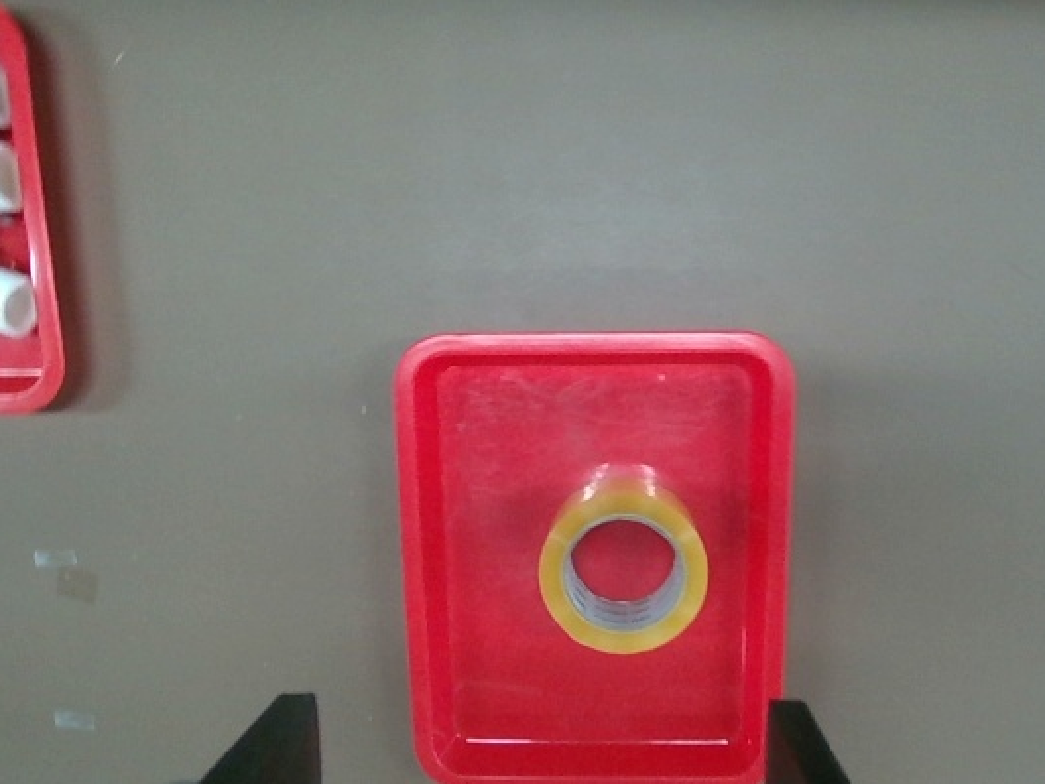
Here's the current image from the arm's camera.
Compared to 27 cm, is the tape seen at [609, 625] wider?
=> no
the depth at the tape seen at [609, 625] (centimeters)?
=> approx. 51.8 cm
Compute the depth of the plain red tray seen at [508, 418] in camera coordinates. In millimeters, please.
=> approx. 537 mm
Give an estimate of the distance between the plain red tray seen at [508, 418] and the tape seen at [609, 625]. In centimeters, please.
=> approx. 15.9 cm
